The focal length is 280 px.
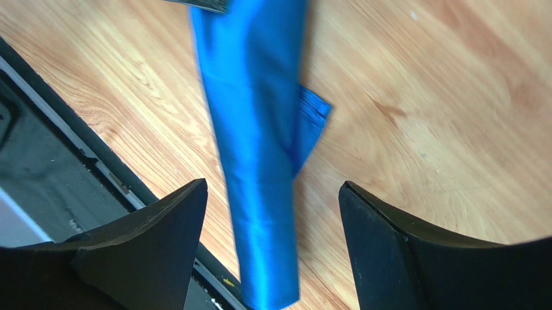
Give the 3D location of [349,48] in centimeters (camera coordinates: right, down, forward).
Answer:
(5.1, -7.0, 18.5)

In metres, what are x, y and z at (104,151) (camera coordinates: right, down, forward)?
(-0.170, -0.003, 0.280)

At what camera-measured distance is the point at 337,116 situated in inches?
7.84

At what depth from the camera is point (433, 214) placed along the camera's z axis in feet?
0.650

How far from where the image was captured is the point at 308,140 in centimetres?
20.8

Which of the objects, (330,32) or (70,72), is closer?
(330,32)

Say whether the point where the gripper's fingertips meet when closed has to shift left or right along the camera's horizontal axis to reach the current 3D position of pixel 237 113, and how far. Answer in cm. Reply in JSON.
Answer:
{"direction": "left", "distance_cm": 2.2}

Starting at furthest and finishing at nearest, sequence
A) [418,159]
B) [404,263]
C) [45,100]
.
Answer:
[45,100] > [418,159] > [404,263]

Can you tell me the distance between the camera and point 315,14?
0.608 feet

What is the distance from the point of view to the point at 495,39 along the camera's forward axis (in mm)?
162

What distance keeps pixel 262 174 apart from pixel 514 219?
0.171m

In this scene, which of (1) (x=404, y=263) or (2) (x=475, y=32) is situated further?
(2) (x=475, y=32)

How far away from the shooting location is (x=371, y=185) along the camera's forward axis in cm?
20.6

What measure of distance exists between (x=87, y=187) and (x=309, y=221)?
0.234 m

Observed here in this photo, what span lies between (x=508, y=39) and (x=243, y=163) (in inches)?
6.88

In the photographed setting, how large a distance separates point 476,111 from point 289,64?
0.122m

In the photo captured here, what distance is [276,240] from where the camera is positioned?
0.199 metres

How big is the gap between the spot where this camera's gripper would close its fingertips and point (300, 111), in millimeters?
75

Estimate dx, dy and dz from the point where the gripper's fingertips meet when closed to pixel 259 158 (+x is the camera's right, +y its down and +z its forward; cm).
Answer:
(-0.8, -1.4, 3.7)

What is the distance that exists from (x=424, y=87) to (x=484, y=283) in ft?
0.514

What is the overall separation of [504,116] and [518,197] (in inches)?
2.19

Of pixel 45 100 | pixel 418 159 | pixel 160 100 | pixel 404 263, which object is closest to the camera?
pixel 404 263

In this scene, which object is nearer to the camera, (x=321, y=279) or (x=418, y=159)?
(x=418, y=159)

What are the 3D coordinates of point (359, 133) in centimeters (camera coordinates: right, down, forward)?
(6.2, -1.5, 19.8)

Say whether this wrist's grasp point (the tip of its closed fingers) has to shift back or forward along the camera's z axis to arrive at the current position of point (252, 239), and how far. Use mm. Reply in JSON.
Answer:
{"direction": "forward", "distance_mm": 49}

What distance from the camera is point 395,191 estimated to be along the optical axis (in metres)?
0.202

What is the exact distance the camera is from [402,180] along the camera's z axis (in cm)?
19.8
